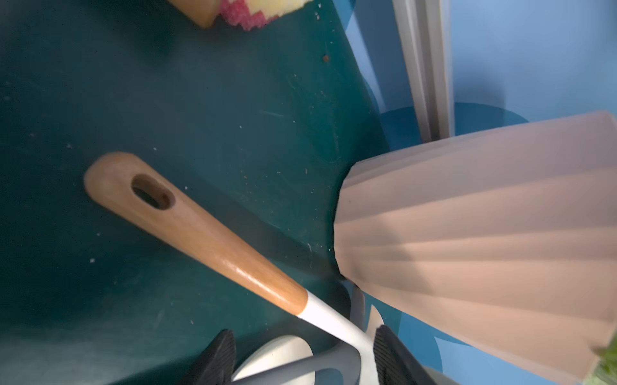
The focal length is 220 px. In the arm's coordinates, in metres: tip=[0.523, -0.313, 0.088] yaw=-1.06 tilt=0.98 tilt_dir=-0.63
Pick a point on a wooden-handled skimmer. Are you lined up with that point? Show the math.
Wooden-handled skimmer: pixel (200, 229)
Where the gripper would land, going straight down: (216, 286)
Gap right in the picture ~ -0.021 m
Gap up in the picture ~ 0.040 m
Picture right, in the arm's axes = (cos(yaw), sin(yaw)) = (cos(-1.06), sin(-1.06)) = (0.489, -0.872)
Picture up, in the arm's axes = (-sin(yaw), cos(yaw)) = (0.872, 0.489)
Move = gap right * picture right + gap up * picture up = -0.021 * (0.489, -0.872) + 0.040 * (0.872, 0.489) = (0.025, 0.038) m
Target = tip + move = (0.523, -0.313) + (0.025, 0.038) = (0.548, -0.275) m
Length of the move = sqrt(0.025**2 + 0.038**2) = 0.045 m
Lined up (within 0.02 m)? 0.045 >= 0.02, so no
